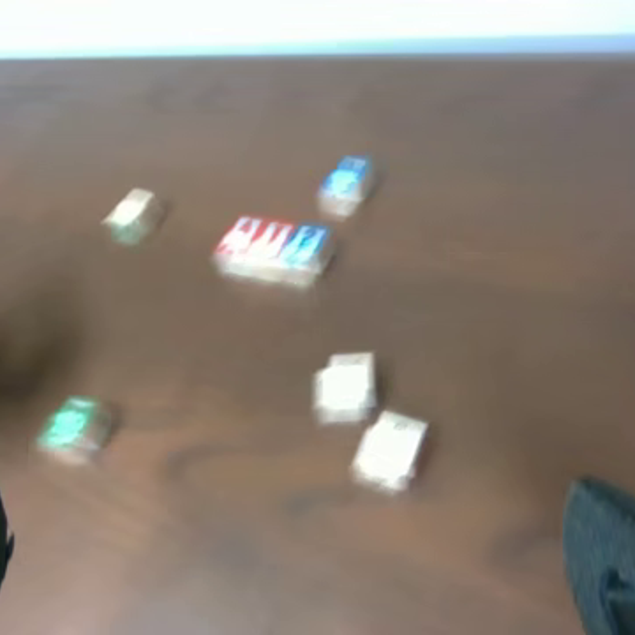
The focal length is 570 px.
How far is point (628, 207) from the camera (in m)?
0.481
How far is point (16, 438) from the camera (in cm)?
47.8
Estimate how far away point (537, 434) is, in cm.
38.3
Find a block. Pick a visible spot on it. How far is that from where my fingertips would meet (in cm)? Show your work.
Where the fingertips would meet: pixel (274, 525), depth ≈ 9.5 cm
Block: pixel (383, 461), depth ≈ 36.4 cm
Ahead = object depth - fingertip depth = 36.4 - 9.5 = 26.9 cm
Right of the fingertips ≈ 6.9 cm
Down from the fingertips ≈ 5.8 cm
Total distance = √(ahead² + right² + down²) = √(26.9² + 6.9² + 5.8²) = 28.4 cm
